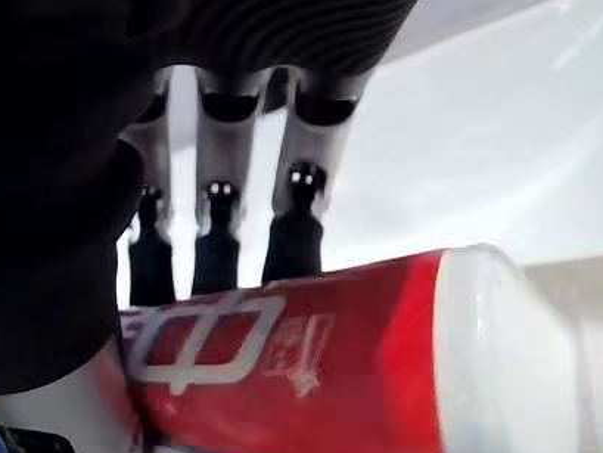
<question>How far back from the lens is the spot at pixel column 588, row 418?
A: 7.5 centimetres B: 4.2 centimetres C: 2.3 centimetres D: 1.3 centimetres</question>
<answer>A</answer>
<question>Compare the depth of the spot at pixel column 326, row 146 and the spot at pixel column 227, row 53; which is closer to the camera?
A: the spot at pixel column 326, row 146 B: the spot at pixel column 227, row 53</question>
<answer>B</answer>
<question>The spot at pixel column 378, row 388 — depth?
A: 17.6 centimetres B: 10.7 centimetres C: 6.6 centimetres</question>
<answer>C</answer>
<question>Which sits in front relative to the camera, the spot at pixel column 559, row 2 or the spot at pixel column 351, row 402?
A: the spot at pixel column 559, row 2 B: the spot at pixel column 351, row 402</question>
<answer>B</answer>
<question>What's the camera's distance to the spot at pixel column 80, row 276?
A: 6.3 centimetres B: 9.8 centimetres</question>
<answer>A</answer>
<question>Please estimate how far the spot at pixel column 378, row 388 lies from the spot at pixel column 559, row 2.
A: 36.4 centimetres B: 65.6 centimetres</question>
<answer>A</answer>
